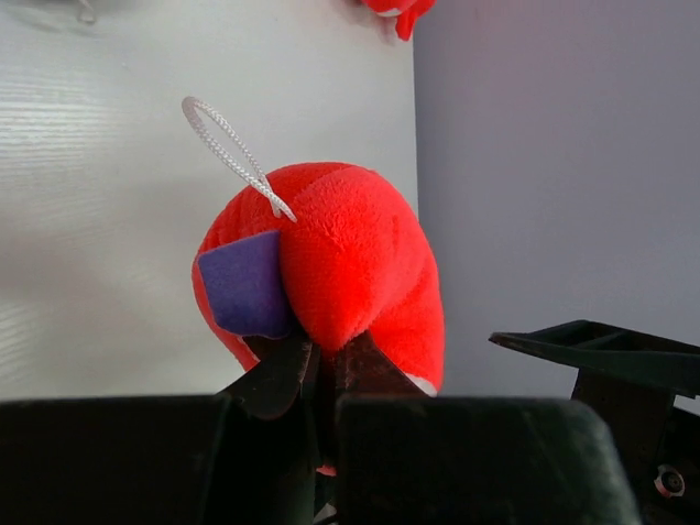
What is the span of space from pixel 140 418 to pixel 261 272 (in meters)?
0.08

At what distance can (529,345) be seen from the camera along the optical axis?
0.671 feet

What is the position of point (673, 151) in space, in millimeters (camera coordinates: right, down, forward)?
(389, -134, 514)

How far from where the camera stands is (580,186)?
1.900ft

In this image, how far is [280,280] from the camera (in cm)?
11.6

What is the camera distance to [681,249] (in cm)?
53.3

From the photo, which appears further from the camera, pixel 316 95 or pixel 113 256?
pixel 316 95

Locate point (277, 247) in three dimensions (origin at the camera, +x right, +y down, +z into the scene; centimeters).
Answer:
(-2.0, -0.4, 11.7)

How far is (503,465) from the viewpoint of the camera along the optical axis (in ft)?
0.10

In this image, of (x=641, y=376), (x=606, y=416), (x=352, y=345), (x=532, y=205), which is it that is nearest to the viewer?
(x=352, y=345)

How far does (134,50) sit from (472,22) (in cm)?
48.5

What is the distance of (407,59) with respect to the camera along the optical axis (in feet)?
1.94

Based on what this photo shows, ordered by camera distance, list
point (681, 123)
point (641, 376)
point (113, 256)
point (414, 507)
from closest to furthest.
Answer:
point (414, 507)
point (641, 376)
point (113, 256)
point (681, 123)

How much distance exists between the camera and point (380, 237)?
0.12 meters

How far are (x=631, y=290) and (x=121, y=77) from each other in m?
0.63

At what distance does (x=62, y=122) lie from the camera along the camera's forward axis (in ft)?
0.82

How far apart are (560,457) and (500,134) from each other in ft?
2.14

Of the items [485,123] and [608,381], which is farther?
[485,123]

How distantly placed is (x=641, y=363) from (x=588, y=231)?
45.0 centimetres

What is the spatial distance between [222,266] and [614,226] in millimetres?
600

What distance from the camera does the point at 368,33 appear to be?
504mm

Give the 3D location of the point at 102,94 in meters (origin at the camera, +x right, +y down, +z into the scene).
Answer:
(-0.154, -0.105, 0.269)

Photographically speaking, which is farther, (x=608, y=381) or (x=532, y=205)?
(x=532, y=205)
